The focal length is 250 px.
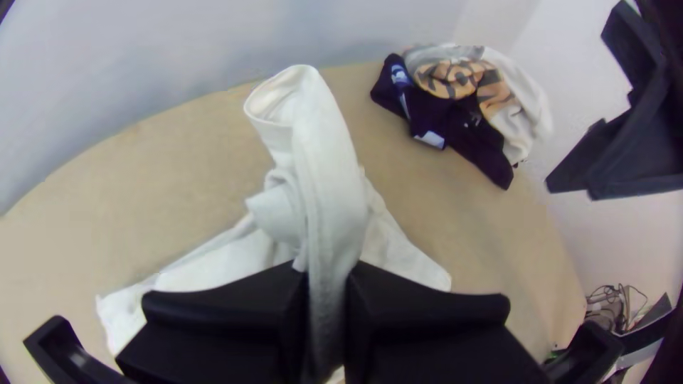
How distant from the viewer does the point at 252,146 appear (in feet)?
0.93

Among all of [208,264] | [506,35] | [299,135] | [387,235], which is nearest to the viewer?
[299,135]

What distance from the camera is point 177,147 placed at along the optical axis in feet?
0.86

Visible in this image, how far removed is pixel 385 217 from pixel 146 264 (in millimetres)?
263

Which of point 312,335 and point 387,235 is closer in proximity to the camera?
point 312,335

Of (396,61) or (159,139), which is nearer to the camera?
(159,139)

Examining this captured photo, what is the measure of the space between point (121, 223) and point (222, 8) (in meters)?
0.31

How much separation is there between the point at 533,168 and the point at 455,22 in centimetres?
51.4

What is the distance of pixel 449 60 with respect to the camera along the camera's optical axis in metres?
0.25

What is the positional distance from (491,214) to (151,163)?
48.0cm

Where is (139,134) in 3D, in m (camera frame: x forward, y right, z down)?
(0.261, -0.254, -0.086)

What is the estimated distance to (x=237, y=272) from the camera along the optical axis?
0.21 metres

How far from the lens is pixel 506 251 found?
0.29m

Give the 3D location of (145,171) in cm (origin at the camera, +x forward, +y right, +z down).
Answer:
(23.9, -21.6, -3.1)

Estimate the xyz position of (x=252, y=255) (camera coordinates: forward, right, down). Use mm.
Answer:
(217, -66, 55)

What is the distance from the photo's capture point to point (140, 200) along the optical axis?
22.2 cm

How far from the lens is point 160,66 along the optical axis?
255mm

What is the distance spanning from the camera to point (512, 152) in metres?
0.30

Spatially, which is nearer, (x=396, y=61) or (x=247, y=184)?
(x=247, y=184)

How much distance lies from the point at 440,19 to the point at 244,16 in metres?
0.57

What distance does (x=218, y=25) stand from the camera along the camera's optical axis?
26.4cm

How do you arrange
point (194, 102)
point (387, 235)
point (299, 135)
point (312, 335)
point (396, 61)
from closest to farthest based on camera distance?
point (312, 335) → point (299, 135) → point (387, 235) → point (194, 102) → point (396, 61)

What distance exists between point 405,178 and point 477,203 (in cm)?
12.9
